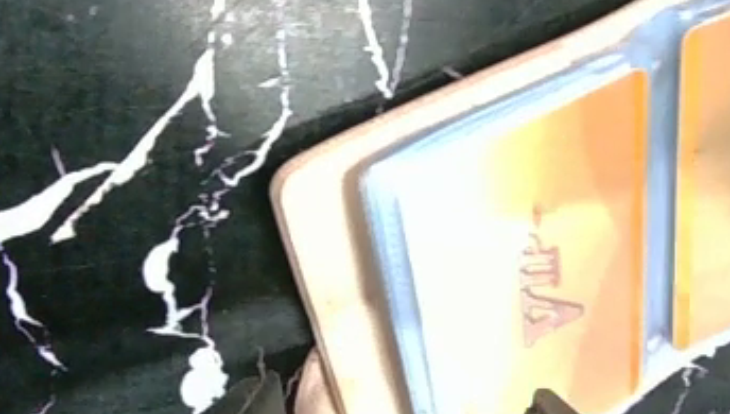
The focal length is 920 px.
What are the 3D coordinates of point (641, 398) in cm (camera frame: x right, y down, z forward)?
(7.3, 5.0, 23.4)

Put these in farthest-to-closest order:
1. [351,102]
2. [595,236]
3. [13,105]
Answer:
[595,236], [351,102], [13,105]

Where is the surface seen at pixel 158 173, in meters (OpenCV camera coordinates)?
(-0.032, -0.005, 0.144)

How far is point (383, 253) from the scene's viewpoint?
0.523 ft

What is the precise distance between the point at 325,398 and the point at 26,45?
8.5 cm

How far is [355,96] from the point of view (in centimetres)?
15.4

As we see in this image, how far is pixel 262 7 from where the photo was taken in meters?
0.140

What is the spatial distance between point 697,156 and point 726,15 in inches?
1.11

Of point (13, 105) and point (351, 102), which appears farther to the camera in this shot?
point (351, 102)

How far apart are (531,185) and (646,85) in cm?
2.9

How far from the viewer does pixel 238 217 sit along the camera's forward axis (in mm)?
154

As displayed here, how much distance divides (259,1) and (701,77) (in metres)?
0.090

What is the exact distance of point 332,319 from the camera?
163mm

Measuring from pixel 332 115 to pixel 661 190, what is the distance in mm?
74

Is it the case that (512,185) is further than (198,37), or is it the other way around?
(512,185)

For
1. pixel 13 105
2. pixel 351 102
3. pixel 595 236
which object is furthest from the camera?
pixel 595 236

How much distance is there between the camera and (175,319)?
6.20 inches

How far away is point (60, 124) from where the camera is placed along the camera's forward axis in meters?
0.134

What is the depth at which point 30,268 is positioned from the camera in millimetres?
141

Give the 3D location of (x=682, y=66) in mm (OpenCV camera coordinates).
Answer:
(61, -27, 175)

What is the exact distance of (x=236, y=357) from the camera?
167 mm

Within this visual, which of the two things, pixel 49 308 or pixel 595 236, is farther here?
pixel 595 236

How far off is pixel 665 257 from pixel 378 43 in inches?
3.34
